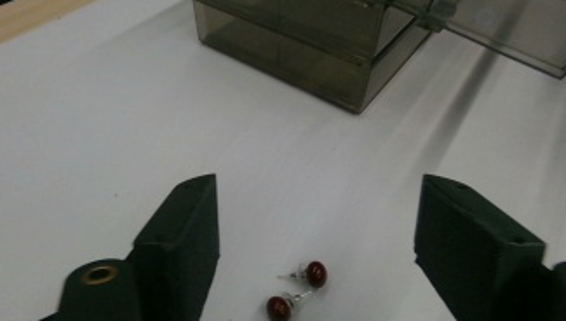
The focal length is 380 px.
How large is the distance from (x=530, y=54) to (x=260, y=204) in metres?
0.138

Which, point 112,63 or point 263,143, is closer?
point 263,143

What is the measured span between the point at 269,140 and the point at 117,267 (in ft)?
0.513

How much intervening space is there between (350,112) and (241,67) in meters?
0.084

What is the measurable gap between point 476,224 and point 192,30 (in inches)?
10.56

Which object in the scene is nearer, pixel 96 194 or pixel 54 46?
pixel 96 194

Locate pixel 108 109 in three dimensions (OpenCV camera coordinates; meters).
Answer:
(-0.107, -0.032, 0.233)

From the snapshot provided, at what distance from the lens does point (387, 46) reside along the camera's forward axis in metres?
0.218

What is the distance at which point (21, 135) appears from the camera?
0.218 metres

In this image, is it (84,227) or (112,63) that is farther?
(112,63)

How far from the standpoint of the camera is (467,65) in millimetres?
275

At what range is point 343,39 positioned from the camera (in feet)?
0.676

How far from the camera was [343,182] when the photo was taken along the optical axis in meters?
0.200

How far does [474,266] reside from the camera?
75 mm

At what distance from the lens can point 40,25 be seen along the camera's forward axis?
0.293 meters

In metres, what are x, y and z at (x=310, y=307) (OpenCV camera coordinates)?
(0.012, 0.062, 0.155)

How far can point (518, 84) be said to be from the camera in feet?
0.855
